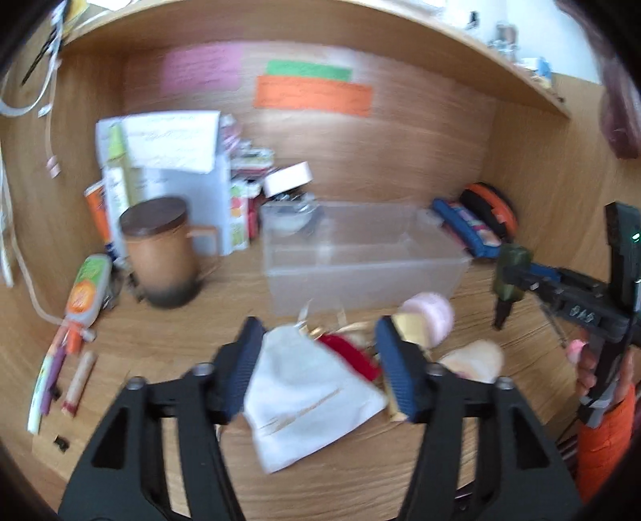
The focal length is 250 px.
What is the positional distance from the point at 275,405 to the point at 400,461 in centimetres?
12.2

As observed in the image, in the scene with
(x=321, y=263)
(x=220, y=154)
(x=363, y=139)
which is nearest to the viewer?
(x=220, y=154)

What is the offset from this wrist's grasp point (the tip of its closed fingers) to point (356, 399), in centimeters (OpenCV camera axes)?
(2.8, 7.0, 3.1)

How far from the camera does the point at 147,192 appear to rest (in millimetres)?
287

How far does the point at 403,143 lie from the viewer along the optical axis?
43.7 cm

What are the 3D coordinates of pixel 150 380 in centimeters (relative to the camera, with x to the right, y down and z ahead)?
(-17.0, 12.1, 18.0)

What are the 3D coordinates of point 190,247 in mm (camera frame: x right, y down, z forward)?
(-147, -14, 252)

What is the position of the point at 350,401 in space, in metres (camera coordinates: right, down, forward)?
(0.023, 0.105, 0.160)

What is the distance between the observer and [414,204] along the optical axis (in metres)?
0.52

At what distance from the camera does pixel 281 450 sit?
0.444 ft

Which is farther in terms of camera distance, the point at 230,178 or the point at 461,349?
the point at 230,178

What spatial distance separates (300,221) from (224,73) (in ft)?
0.98

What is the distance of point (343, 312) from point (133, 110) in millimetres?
504

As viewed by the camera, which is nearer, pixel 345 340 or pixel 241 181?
pixel 345 340

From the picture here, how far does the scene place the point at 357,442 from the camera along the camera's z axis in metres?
0.17

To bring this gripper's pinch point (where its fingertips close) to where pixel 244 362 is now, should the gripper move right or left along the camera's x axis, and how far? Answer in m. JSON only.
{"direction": "left", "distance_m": 0.029}

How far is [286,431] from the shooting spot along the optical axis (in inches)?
5.57

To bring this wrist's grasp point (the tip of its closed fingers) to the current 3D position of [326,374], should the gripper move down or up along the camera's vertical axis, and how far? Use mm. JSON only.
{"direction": "down", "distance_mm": 51}

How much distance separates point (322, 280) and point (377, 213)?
0.646 ft

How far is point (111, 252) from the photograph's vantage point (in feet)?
0.97

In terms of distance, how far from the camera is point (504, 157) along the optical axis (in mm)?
400

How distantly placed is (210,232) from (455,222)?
0.45 meters

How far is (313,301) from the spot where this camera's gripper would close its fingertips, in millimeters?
143

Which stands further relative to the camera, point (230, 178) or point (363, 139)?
point (363, 139)

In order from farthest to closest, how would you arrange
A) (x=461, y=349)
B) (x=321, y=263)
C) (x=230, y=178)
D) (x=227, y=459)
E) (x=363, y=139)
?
1. (x=363, y=139)
2. (x=321, y=263)
3. (x=230, y=178)
4. (x=461, y=349)
5. (x=227, y=459)

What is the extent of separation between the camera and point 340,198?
489mm

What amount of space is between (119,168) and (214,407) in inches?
12.71
